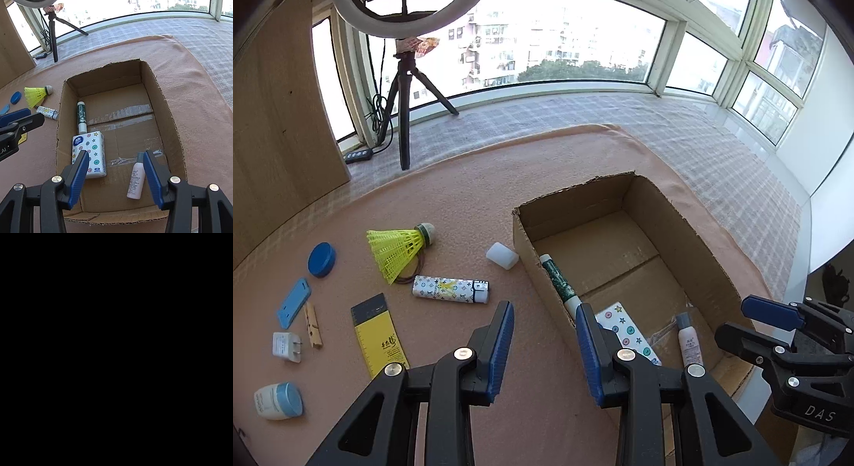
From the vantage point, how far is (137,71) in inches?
10.39

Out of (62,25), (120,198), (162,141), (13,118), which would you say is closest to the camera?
(13,118)

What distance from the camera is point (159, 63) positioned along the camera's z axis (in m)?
0.32

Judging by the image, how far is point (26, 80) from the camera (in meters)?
0.42

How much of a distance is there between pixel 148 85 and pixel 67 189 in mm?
224

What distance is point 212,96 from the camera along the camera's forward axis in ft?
0.79

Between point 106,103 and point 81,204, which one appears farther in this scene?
point 106,103

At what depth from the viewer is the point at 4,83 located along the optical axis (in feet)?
1.51

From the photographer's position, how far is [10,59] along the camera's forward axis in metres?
0.39

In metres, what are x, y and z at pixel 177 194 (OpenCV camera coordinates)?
(0.034, 0.043, 0.061)

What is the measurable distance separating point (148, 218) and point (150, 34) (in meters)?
0.51

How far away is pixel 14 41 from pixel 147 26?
529mm

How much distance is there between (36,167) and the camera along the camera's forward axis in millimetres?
241

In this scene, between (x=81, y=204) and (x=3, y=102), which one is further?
(x=3, y=102)

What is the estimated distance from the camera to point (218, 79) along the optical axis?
26.1 centimetres

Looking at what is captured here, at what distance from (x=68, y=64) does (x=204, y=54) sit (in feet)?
1.40

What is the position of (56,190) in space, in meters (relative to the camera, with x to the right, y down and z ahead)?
(-0.035, 0.043, 0.064)

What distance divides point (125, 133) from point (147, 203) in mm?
124

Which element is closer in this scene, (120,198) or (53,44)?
(120,198)

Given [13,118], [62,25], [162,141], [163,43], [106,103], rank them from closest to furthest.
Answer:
[13,118] < [162,141] < [106,103] < [163,43] < [62,25]

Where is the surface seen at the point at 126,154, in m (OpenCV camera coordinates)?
(0.016, 0.063, 0.218)

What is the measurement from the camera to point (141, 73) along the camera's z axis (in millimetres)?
267

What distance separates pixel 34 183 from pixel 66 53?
44.2 cm
